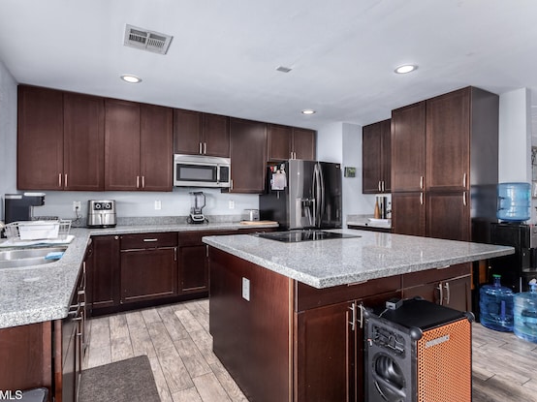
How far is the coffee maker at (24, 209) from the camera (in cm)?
264.5
